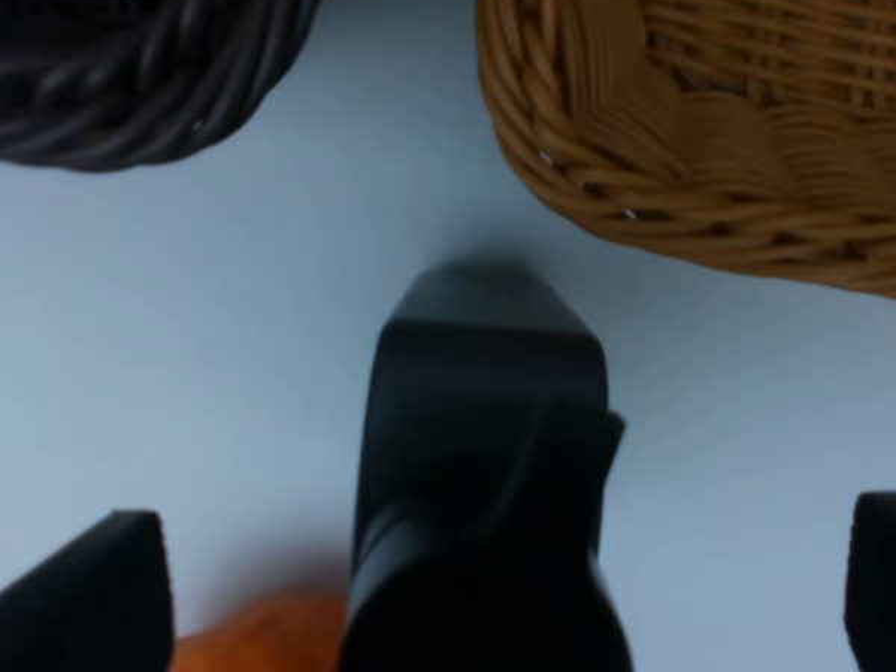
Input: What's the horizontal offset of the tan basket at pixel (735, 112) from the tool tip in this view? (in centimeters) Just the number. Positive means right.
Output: 5.5
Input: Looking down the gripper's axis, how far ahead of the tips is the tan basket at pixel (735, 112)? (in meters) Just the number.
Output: 0.111
